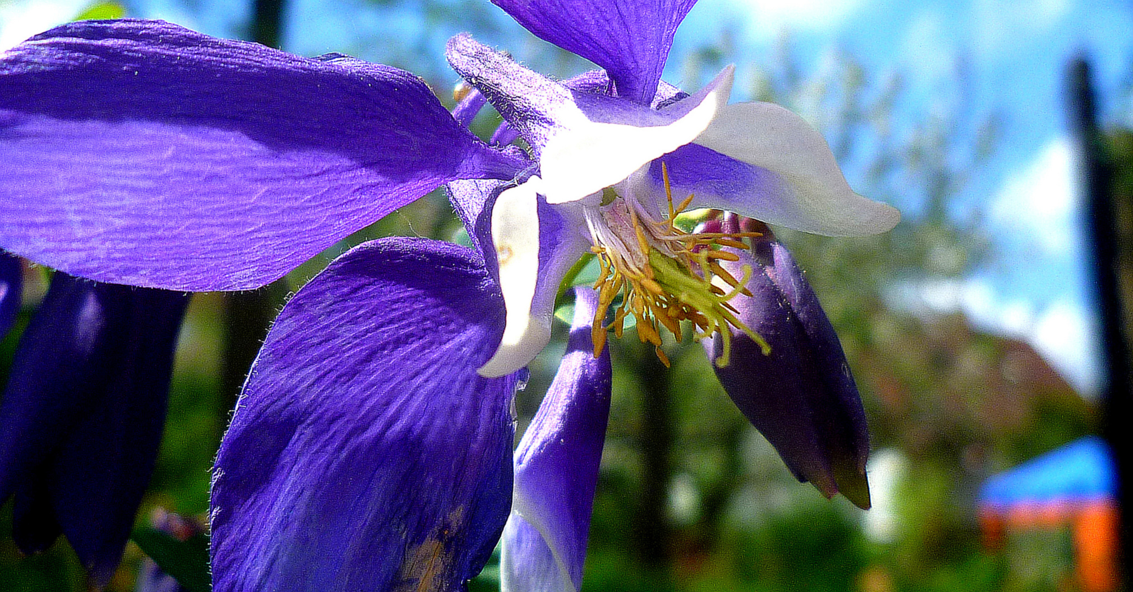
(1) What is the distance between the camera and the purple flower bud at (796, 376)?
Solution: 84 mm
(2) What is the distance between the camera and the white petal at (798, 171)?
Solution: 74 mm
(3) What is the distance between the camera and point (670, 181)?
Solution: 83 mm
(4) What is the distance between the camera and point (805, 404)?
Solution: 84 mm
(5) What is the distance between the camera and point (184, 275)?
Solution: 72 mm
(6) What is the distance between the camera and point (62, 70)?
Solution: 68 mm
